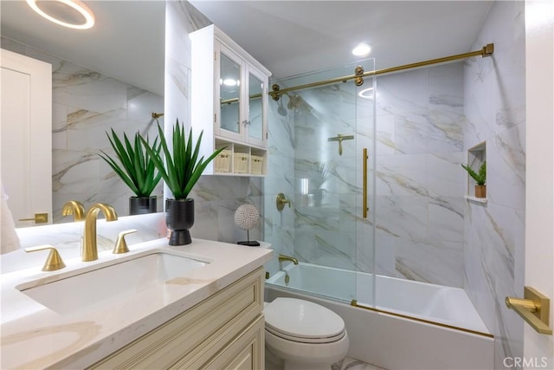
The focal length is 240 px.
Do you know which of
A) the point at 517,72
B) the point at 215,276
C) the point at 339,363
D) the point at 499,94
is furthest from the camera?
the point at 339,363

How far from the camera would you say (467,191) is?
2.06m

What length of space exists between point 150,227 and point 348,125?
1.74 m

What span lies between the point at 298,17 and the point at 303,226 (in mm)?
1704

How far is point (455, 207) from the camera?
214 cm

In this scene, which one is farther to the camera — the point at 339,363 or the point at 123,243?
the point at 339,363

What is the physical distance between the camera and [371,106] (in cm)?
222

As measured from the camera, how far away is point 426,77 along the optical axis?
2256 millimetres

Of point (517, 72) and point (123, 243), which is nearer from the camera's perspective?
point (123, 243)

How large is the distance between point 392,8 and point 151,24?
1.44m

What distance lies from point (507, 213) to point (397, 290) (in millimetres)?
1345

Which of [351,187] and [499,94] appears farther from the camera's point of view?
[351,187]

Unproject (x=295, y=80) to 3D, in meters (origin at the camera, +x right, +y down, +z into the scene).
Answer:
(0.17, -0.97, 2.20)

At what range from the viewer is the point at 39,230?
2.74 ft

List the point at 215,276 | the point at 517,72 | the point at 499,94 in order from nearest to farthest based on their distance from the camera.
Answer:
the point at 215,276
the point at 517,72
the point at 499,94

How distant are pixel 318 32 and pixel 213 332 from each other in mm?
1935

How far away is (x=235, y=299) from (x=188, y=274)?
0.63ft

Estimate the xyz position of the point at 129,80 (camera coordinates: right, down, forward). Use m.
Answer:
(-0.70, -0.49, 1.11)

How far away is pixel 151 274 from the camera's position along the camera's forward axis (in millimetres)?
1007

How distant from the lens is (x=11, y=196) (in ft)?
2.54

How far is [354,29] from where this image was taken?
1.69 meters

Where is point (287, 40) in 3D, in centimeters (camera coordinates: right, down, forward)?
(8, -112, 182)

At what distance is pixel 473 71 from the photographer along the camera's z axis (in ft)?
6.13
